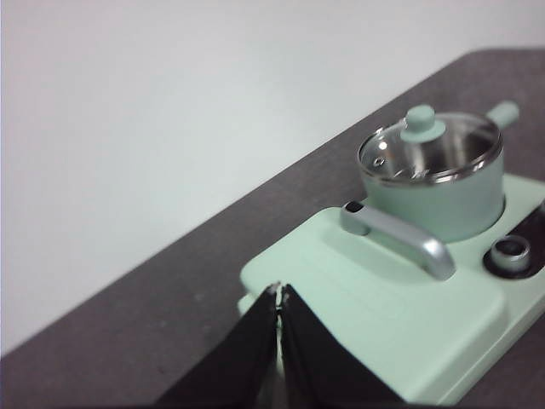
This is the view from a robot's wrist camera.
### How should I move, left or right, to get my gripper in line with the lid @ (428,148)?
right

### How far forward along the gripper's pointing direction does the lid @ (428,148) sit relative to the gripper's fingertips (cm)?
32.8

